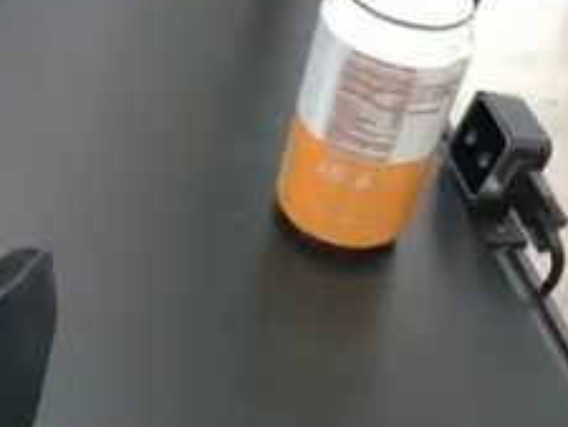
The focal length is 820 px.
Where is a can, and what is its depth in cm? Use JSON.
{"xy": [392, 41], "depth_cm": 31.6}
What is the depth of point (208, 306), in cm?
33.9
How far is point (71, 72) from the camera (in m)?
0.448
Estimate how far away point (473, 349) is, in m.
0.348
